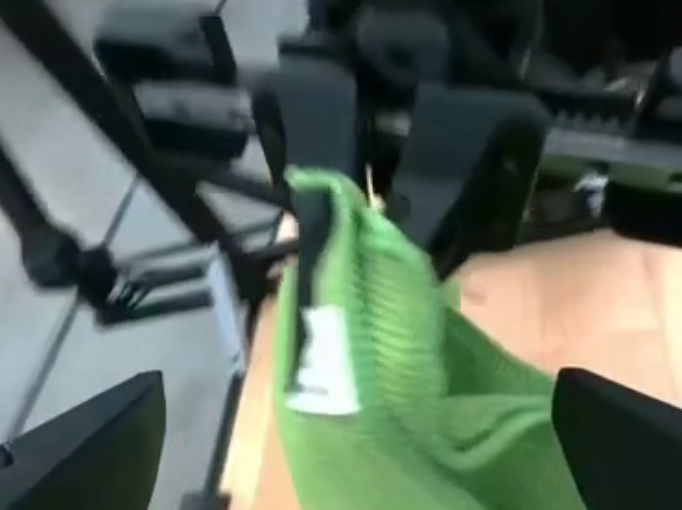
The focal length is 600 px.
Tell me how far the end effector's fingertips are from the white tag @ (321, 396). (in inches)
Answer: 0.3 in
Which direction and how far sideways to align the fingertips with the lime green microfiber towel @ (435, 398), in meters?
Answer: right: 0.013 m
